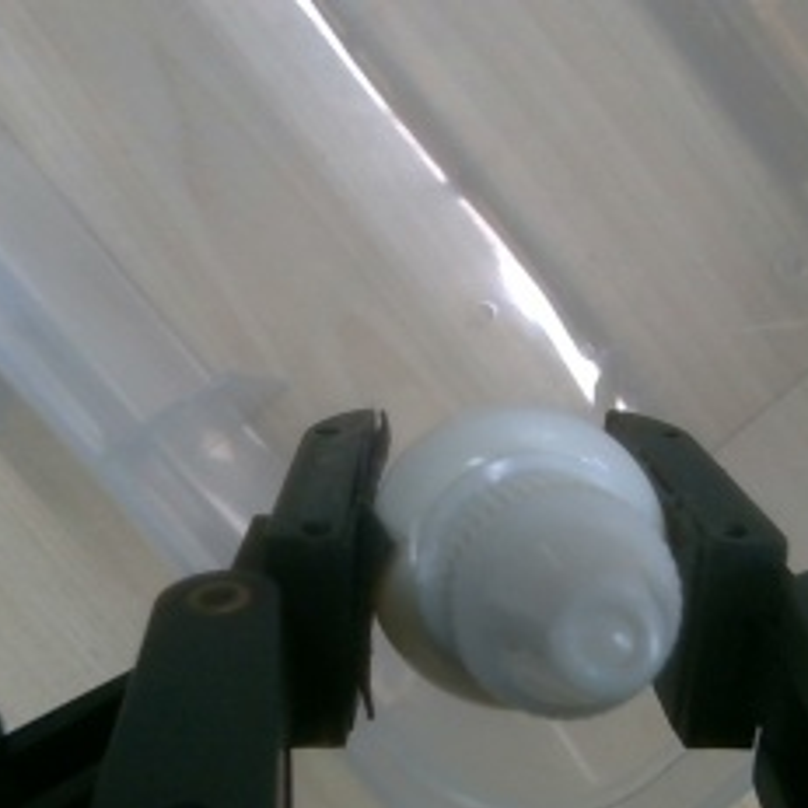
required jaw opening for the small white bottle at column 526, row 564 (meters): 0.030
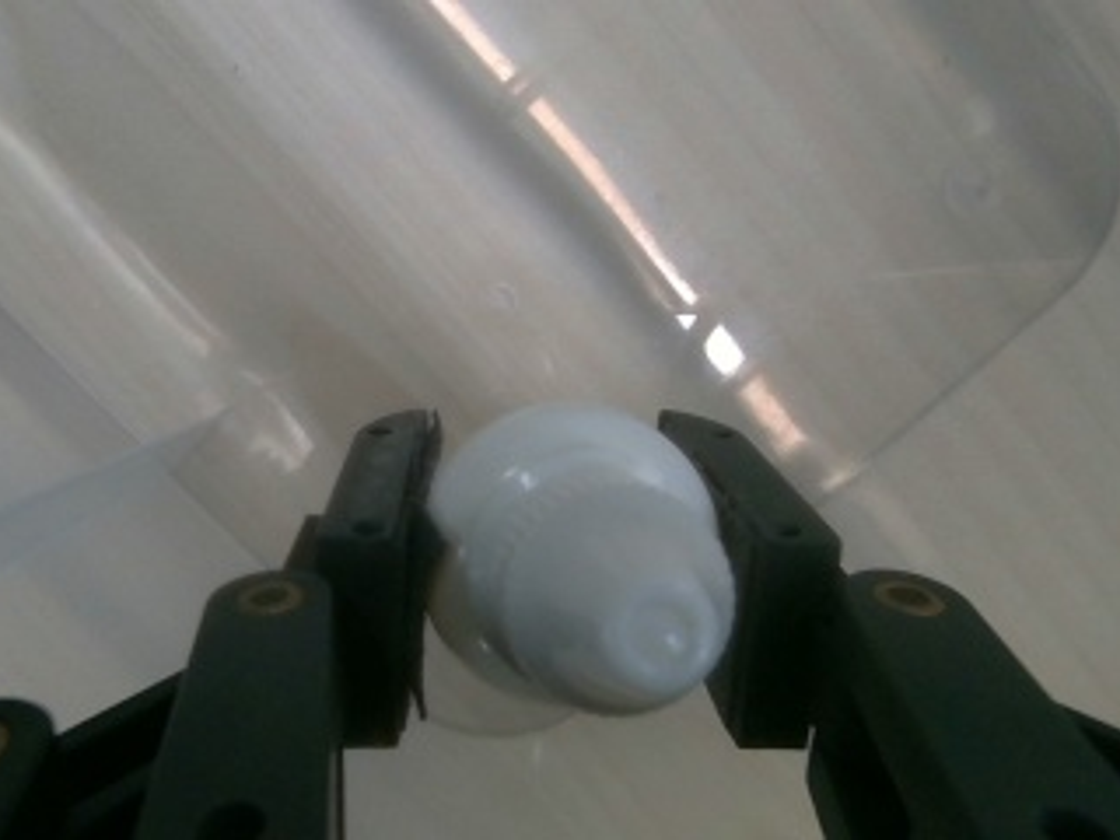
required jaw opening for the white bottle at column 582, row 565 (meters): 0.030
